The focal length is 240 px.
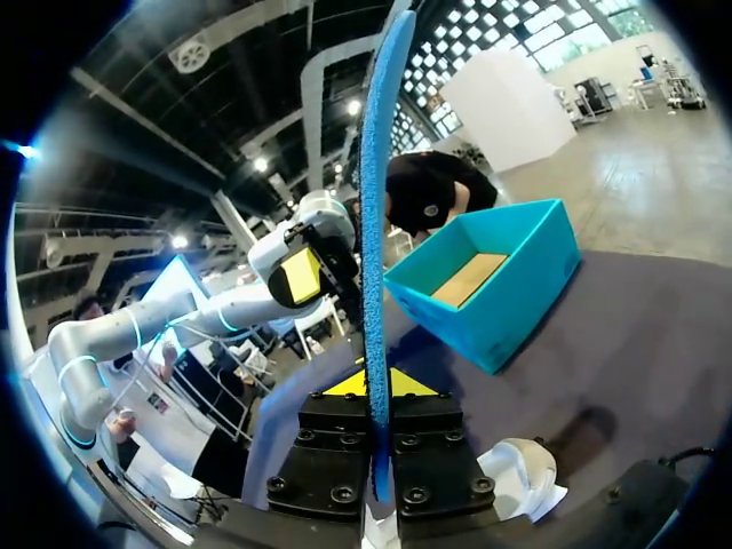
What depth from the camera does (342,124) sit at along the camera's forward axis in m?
6.310

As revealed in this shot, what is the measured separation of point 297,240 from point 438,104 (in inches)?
283.51

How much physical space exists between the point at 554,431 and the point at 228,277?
6.968 m

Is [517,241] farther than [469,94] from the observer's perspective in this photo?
No

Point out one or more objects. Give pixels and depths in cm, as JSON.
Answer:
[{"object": "insole", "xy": [375, 229], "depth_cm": 7.4}]

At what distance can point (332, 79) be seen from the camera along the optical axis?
4.397 metres

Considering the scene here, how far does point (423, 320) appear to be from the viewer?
1.660 ft

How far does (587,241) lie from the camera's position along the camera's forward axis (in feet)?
4.582

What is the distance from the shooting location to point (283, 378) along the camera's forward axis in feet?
10.419

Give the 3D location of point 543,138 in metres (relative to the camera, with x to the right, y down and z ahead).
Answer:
(3.453, -3.042, 3.607)

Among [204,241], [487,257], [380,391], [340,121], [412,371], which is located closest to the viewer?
[380,391]

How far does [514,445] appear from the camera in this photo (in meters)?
0.127

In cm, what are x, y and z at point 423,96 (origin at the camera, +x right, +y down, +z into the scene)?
(118.9, -528.5, 533.5)

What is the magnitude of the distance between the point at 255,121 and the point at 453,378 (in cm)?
642.0

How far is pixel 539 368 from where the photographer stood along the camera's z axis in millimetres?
272

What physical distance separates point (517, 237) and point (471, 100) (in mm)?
5764

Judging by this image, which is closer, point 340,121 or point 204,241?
point 204,241

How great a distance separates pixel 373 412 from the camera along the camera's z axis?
0.079 m
